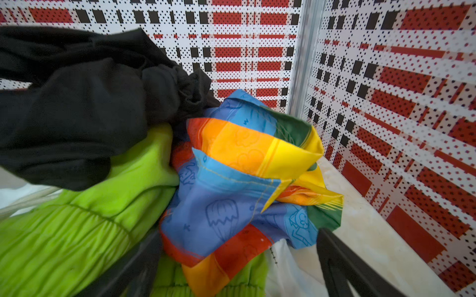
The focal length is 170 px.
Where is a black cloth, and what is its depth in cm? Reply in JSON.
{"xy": [108, 88], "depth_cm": 9.8}
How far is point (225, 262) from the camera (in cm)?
14.1
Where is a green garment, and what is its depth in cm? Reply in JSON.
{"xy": [247, 284], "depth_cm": 13.1}
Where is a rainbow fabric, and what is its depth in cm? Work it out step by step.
Location: (252, 196)
Opposite edges: (159, 226), (321, 143)
Span in the image = sqrt((321 - 159)^2 + (226 - 143)^2) = 182 px
Real span ≈ 12.6 cm
Depth = focal length * real span / span in the image = 170 * 12.6 / 182 = 11.8 cm
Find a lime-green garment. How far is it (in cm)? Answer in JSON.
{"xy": [62, 242], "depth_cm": 8.0}
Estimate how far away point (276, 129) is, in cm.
15.6
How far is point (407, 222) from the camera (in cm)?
25.5
